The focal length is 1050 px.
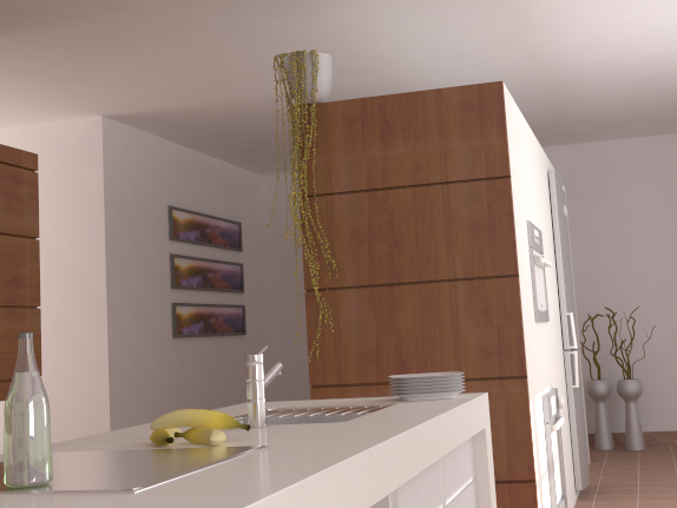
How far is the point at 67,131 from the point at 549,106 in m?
3.26

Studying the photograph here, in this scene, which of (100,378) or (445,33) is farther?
(100,378)

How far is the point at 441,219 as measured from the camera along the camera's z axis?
4289 millimetres

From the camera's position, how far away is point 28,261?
5.12 m

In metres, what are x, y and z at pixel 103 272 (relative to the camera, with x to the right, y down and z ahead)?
(-1.48, 0.12, 6.62)

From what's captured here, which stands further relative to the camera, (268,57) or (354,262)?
(268,57)

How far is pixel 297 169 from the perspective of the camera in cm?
444

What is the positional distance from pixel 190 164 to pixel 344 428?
5867 millimetres

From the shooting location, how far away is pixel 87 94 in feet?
20.1

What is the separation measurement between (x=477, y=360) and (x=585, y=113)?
383cm

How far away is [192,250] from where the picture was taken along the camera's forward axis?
312 inches

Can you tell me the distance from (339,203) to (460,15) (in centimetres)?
124

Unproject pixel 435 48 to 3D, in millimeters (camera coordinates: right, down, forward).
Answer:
(522, -1101, 5552)

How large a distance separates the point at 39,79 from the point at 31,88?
0.22m

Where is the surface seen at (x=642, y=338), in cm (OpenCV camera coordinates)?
(247, 69, 856)

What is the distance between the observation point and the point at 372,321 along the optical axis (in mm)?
4344

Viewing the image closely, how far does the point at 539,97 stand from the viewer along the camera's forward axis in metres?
6.90

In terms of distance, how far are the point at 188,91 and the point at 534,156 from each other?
6.92ft

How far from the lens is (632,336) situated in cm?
859

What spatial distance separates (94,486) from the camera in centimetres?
156

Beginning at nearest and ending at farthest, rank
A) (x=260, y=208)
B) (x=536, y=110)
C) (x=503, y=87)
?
(x=503, y=87) → (x=536, y=110) → (x=260, y=208)

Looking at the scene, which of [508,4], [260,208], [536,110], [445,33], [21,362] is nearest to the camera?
[21,362]

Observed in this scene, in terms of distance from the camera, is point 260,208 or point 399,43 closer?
point 399,43
